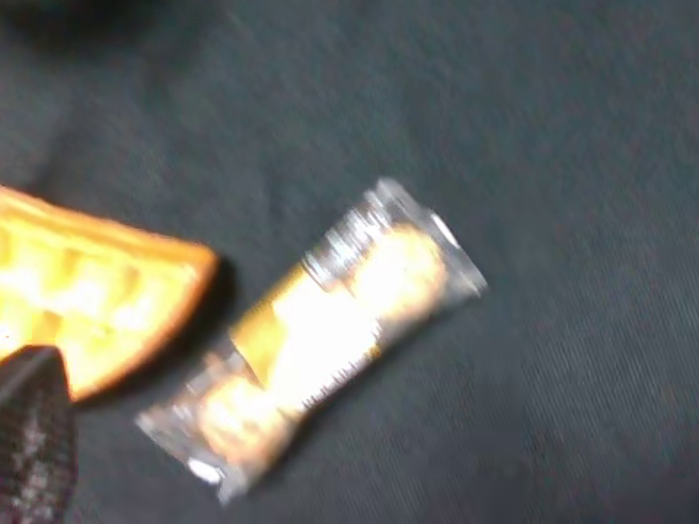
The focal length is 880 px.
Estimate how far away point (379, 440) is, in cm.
36.9
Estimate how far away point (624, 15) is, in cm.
35.2
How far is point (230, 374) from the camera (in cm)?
33.8
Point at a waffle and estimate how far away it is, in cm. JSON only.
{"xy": [61, 287], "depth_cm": 32.1}
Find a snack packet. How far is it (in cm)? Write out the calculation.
Pixel: (310, 336)
Endpoints: (192, 471), (443, 223)
Size in pixels = sqrt((443 - 192)^2 + (471 - 223)^2) = 353 px
Physical size ≈ 13.6 cm
Distance = focal length * physical size / size in pixels = 880 * 13.6 / 353 = 33.9 cm
